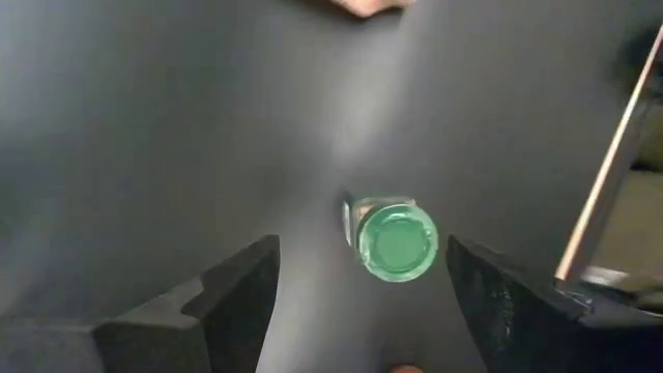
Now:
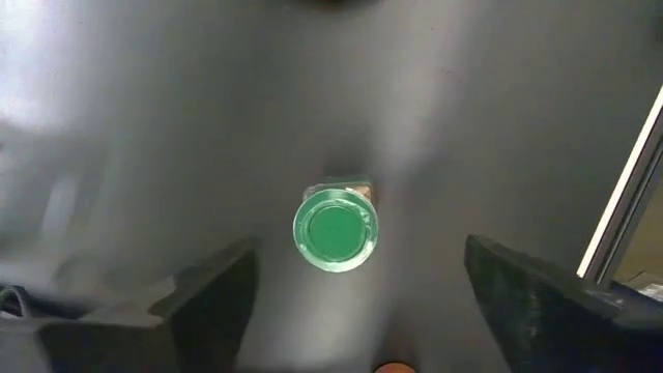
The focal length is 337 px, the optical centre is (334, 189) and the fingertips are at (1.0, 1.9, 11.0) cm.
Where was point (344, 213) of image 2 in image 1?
[409, 228]
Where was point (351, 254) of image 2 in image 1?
[411, 266]
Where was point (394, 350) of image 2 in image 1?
[397, 353]
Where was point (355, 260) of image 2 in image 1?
[413, 272]
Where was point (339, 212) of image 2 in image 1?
[405, 227]
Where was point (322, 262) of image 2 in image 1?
[382, 272]
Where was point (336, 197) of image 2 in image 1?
[401, 213]
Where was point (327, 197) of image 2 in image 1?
[394, 212]
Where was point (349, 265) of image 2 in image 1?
[407, 276]
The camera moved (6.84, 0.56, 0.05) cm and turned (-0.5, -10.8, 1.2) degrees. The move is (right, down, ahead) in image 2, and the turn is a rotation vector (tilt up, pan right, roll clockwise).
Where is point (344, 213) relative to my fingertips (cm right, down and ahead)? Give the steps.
In image 1: (409, 228)
Lens distortion: small
With the camera's turn undone = (409, 228) rotated by (0.5, 10.8, -1.2) degrees = (480, 225)
Shift in x = 480 - 344 = 136 px
Pixels from centre = 480 - 334 = 146 px
Depth = (focal length × move right - pixels from centre × move ahead) / shift = (337 × 6.84 - 146 × 0.05) / 136 = (2305.08 - 7.3) / 136 = 2297.78 / 136 = 16.9 cm
Right of the camera = (x - centre x) × depth / focal length = (344 - 334) × 16.9 / 337 = 0.5 cm
Down from the camera = (y - centre y) × depth / focal length = (213 - 189) × 16.9 / 337 = 1.2 cm
Offset = (right, down, depth) - fingertips = (0.5, 1.2, 16.9) - (1.0, 1.9, 11.0) = (-0.5, -0.7, 5.9) cm
Would closing now pinch that exact spot? no
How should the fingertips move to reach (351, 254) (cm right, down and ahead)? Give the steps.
In image 1: (411, 266)
Lens distortion: small
With the camera's turn undone = (411, 266) rotated by (0.5, 10.8, -1.2) degrees = (483, 265)
Shift in x = 483 - 351 = 132 px
Pixels from centre = 483 - 334 = 149 px
Depth = (focal length × move right - pixels from centre × move ahead) / shift = (337 × 6.84 - 149 × 0.05) / 132 = (2305.08 - 7.45) / 132 = 2297.63 / 132 = 17.4 cm
Right of the camera = (x - centre x) × depth / focal length = (351 - 334) × 17.4 / 337 = 0.9 cm
Down from the camera = (y - centre y) × depth / focal length = (254 - 189) × 17.4 / 337 = 3.4 cm
Offset = (right, down, depth) - fingertips = (0.9, 3.4, 17.4) - (1.0, 1.9, 11.0) = (-0.1, 1.5, 6.4) cm
Would closing now pinch that exact spot? no
